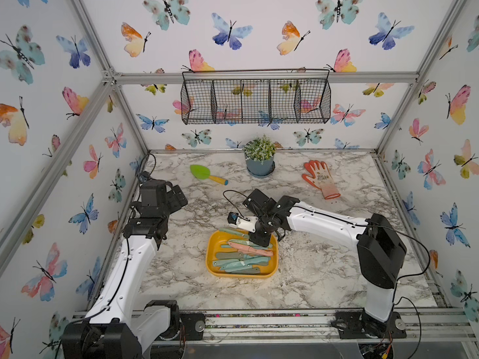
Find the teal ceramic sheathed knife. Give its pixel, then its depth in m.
(226, 266), 0.858 m
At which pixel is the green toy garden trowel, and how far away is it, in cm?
(203, 172), 115.3 cm
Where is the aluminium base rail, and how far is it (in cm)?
(195, 327), 75.0 cm
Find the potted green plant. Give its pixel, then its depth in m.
(259, 151), 1.013 m
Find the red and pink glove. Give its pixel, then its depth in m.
(320, 176), 1.107 m
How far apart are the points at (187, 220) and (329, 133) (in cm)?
77.3
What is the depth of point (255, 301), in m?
0.802
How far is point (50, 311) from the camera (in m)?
0.699
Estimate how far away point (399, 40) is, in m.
0.869
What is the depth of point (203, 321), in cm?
75.9
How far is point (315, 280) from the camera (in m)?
0.847
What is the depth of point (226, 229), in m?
0.869
